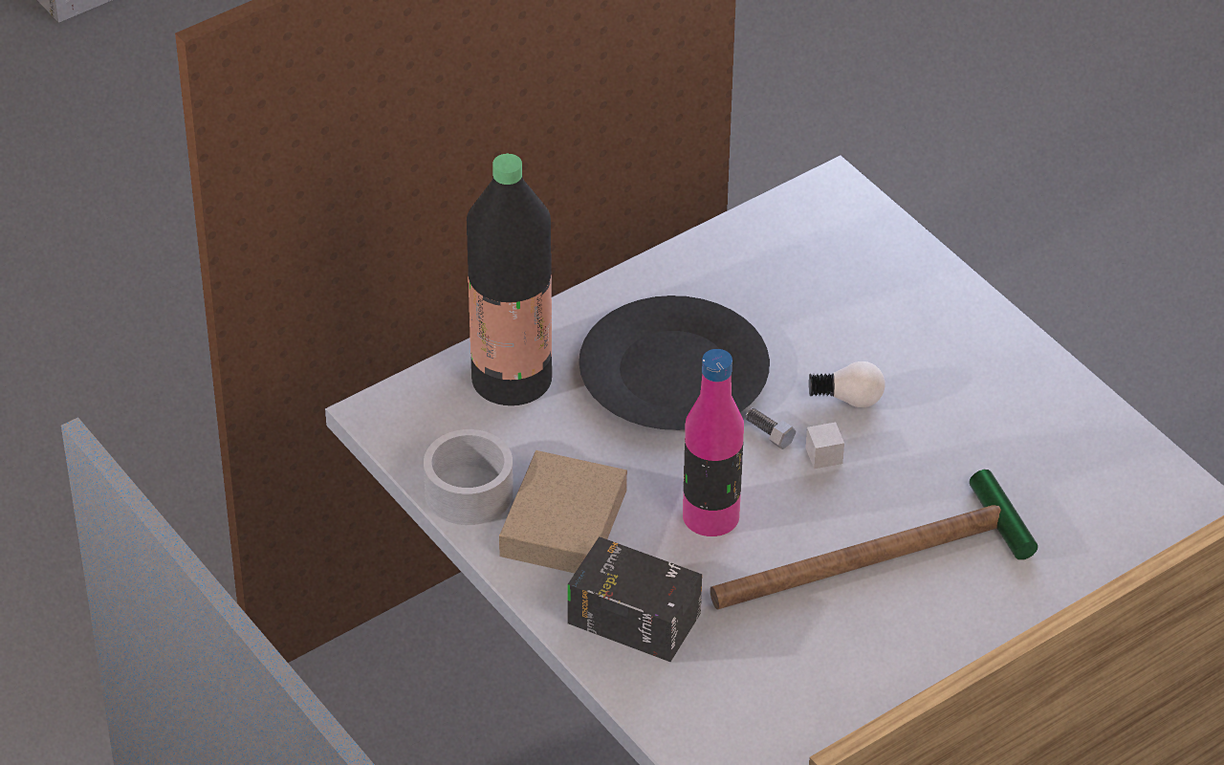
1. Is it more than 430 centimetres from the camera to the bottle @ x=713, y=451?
no
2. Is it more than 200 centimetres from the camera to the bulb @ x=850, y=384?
yes
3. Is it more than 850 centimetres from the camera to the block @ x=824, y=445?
no
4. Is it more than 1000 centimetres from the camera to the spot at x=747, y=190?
no
